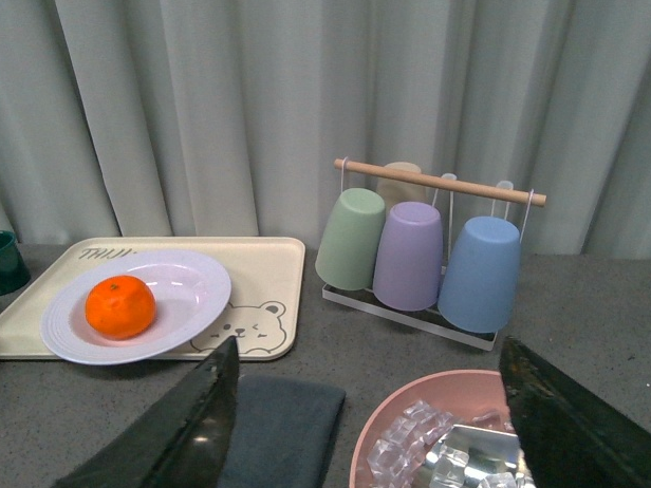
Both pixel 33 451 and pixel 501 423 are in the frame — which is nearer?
pixel 501 423

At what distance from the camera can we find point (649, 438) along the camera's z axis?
66 mm

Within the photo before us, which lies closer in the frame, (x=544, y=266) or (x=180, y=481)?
(x=180, y=481)

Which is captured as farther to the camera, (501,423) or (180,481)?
(501,423)

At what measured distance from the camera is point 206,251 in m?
0.689

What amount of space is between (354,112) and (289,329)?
1.025 ft

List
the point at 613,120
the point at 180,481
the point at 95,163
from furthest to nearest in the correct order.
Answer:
the point at 95,163 → the point at 613,120 → the point at 180,481

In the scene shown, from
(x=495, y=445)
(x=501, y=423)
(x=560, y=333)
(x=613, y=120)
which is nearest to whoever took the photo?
(x=495, y=445)

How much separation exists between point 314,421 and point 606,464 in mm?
343

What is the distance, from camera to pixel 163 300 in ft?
1.884

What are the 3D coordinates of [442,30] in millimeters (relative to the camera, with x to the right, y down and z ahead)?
(146, -268, 527)

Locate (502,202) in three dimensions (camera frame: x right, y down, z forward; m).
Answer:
(0.213, -0.050, 0.504)

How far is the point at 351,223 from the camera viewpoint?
0.466m

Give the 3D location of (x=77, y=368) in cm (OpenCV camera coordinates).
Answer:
(-28.3, 14.2, 47.5)

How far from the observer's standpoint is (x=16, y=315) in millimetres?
554

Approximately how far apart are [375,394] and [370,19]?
46.3 centimetres

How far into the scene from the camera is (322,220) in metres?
0.666

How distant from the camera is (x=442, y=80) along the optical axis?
22.02 inches

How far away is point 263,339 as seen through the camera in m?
0.505

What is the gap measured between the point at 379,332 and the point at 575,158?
1.298ft

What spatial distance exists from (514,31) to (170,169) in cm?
52.4

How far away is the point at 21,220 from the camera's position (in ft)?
2.348
